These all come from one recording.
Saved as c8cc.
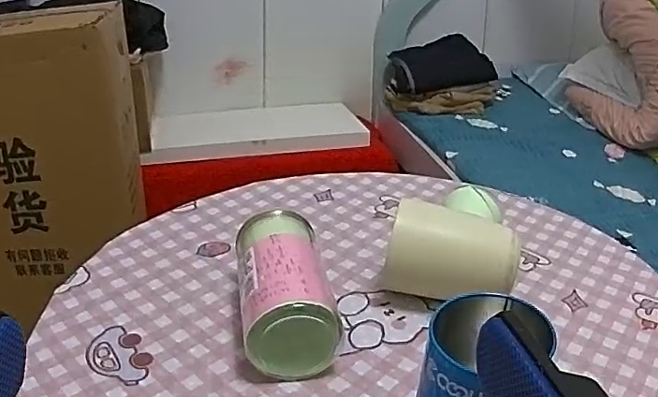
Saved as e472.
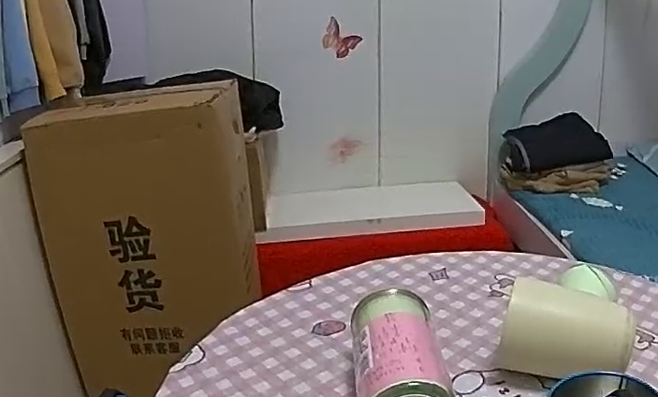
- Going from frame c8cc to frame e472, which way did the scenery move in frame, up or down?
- down
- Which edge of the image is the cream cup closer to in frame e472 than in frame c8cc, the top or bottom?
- bottom
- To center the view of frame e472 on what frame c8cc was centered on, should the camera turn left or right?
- right
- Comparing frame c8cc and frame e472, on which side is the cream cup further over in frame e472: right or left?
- right
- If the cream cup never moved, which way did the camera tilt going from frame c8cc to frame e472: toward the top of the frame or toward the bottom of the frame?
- toward the top of the frame
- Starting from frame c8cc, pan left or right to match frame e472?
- left
